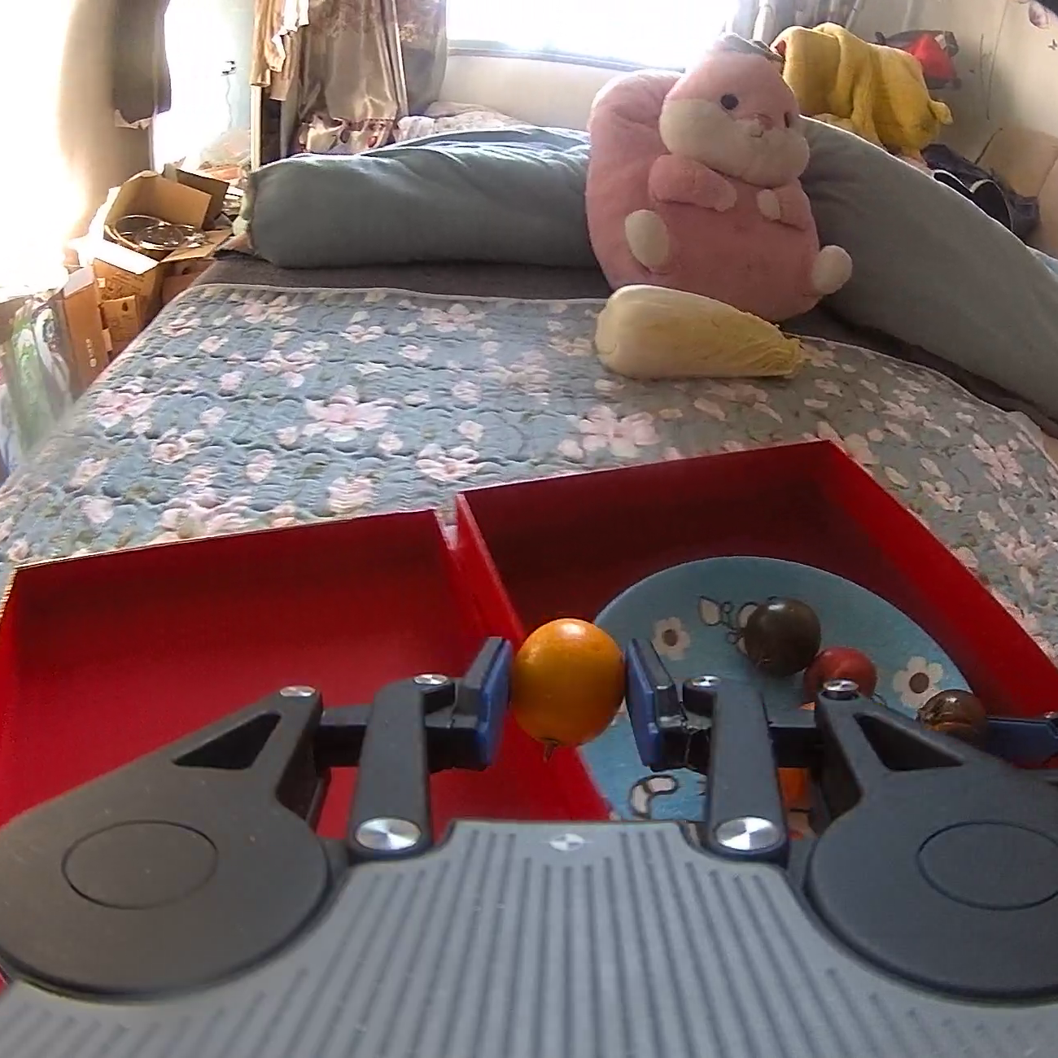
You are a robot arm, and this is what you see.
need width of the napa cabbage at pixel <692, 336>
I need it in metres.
Around 0.074 metres across.
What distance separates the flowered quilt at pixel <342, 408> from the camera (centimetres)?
About 42.2 centimetres.
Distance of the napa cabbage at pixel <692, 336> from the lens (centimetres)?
Roughly 50.3 centimetres.
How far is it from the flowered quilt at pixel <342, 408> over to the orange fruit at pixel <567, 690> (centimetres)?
Best guess: 35.6 centimetres.
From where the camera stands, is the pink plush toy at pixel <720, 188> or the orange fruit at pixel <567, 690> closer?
The orange fruit.
